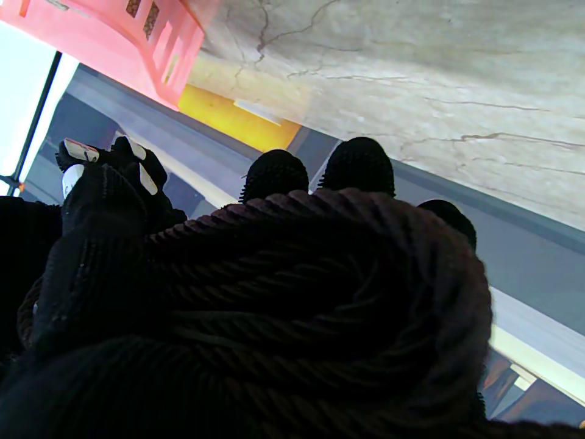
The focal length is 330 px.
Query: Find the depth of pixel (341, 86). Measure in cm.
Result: 28.9
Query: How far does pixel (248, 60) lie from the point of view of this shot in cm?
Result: 34.4
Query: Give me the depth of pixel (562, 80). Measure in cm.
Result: 15.5
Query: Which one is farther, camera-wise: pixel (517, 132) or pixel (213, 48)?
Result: pixel (213, 48)
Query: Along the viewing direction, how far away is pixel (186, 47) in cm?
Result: 29.8
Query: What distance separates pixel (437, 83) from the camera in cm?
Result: 21.0
